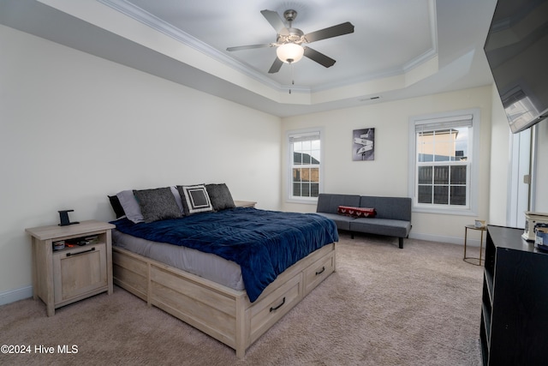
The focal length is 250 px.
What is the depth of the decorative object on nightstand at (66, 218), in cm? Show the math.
Endpoints: (59, 222), (79, 222)
Actual size ~ 19.5 cm
Size in the image = 79 - 59 = 20 px
Distance = focal length * actual size / size in the image = 250 * 19.5 / 20 = 243.8 cm
